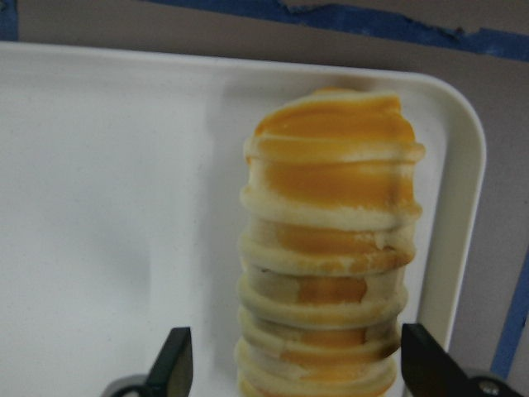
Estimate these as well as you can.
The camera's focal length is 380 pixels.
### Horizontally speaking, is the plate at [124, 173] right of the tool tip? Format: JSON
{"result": false}

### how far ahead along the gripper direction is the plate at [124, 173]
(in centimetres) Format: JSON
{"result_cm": 1.0}

